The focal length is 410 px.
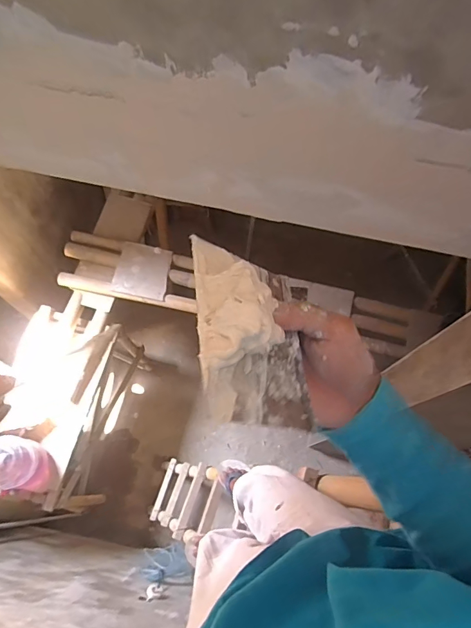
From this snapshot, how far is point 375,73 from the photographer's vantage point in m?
0.371

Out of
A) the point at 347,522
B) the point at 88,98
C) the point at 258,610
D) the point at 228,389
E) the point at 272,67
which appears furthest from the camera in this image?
the point at 347,522

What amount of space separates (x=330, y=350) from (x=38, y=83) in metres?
0.429

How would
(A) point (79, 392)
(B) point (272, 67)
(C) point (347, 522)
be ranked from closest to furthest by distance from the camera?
(B) point (272, 67)
(C) point (347, 522)
(A) point (79, 392)

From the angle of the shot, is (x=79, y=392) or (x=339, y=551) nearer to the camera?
(x=339, y=551)

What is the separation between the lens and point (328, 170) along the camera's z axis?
50.2 cm

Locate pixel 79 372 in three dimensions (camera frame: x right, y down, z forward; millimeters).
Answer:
(-1032, 397, 2763)

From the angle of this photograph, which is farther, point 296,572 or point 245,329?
point 296,572

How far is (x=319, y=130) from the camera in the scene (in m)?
0.449

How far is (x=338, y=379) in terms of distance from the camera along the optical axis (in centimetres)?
29.6

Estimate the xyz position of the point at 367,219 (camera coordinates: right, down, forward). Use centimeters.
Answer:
(18.0, -12.7, 56.7)

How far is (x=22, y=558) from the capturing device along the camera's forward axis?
7.680 ft

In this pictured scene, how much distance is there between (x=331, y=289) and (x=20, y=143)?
249.2cm

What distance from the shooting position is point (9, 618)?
4.945 ft

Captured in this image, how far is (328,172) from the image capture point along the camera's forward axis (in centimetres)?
50.5

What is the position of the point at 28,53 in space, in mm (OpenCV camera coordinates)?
(-205, -257, 436)

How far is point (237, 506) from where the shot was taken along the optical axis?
129.5 cm

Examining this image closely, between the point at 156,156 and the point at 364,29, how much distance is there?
0.283 meters

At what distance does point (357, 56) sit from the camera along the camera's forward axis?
1.188 feet

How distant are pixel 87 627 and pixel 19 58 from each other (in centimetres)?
187.4

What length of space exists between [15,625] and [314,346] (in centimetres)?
179.6

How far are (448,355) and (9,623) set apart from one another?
1810mm

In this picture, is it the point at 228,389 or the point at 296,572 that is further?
the point at 296,572
